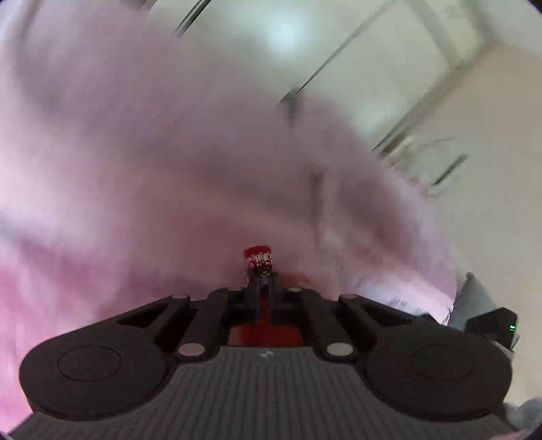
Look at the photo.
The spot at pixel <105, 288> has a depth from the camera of 0.169 metres.
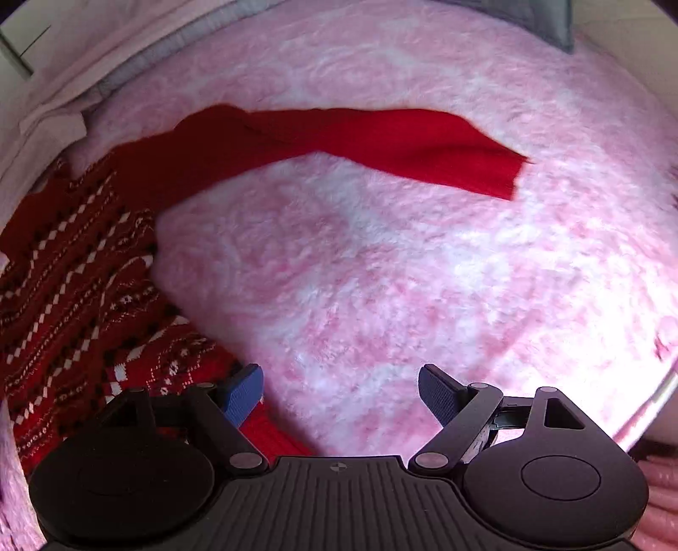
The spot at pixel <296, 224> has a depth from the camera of 0.263 metres.
